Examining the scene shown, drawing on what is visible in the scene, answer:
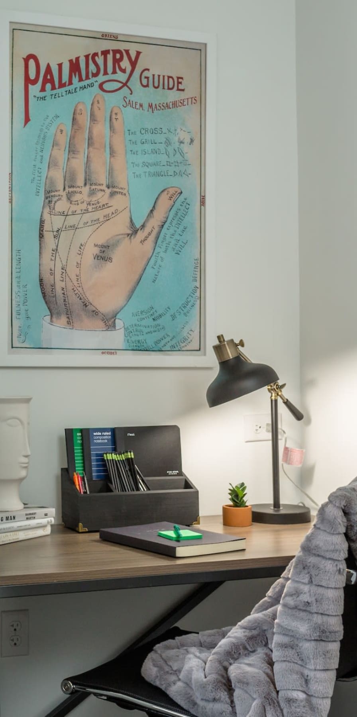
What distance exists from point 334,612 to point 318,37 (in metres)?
1.66

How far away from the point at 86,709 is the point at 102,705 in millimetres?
44

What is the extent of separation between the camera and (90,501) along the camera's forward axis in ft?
5.51

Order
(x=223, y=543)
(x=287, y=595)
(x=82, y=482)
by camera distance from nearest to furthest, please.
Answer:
(x=287, y=595), (x=223, y=543), (x=82, y=482)

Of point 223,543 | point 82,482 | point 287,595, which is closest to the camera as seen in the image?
point 287,595

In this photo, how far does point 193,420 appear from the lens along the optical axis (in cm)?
204

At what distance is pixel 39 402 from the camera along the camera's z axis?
1.92 m

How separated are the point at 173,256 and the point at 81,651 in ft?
3.72

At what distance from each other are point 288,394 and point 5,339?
34.0 inches

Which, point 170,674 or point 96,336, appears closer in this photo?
point 170,674

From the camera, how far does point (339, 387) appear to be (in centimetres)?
191

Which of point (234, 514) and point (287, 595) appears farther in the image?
point (234, 514)

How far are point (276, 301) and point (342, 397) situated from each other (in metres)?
0.40

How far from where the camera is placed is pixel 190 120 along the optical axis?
2.06 meters

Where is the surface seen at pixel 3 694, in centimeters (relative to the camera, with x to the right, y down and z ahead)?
(-46, 89, 183)

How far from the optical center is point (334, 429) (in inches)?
76.3

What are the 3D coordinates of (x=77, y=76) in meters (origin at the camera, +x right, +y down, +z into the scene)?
(-0.29, -0.80, 1.97)

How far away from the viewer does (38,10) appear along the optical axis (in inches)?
76.6

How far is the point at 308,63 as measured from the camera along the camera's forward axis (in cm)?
209

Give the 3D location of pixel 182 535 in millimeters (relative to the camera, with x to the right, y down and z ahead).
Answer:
(8, 381, 1490)

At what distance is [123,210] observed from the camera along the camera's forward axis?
2.00 m

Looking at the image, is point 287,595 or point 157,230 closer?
point 287,595

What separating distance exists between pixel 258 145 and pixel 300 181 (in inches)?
6.7
